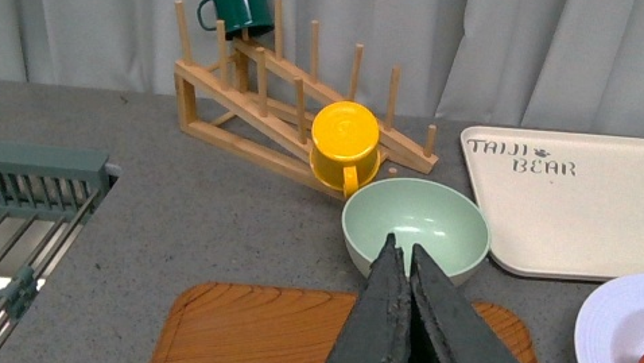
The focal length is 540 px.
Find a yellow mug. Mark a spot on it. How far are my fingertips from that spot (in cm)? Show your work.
Where the fingertips would meet: pixel (399, 261), depth ~ 10.2 cm
Yellow mug: pixel (344, 155), depth ~ 52.0 cm
Ahead = object depth - fingertip depth = 52.0 - 10.2 = 41.8 cm
Right of the fingertips ~ -1.1 cm
Down from the fingertips ~ -2.5 cm
Straight-line distance = sqrt(ahead**2 + right**2 + down**2) = sqrt(41.8**2 + (-1.1)**2 + (-2.5)**2) = 41.9 cm
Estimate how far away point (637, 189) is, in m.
0.67
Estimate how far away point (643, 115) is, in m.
0.76
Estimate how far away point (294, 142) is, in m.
0.61
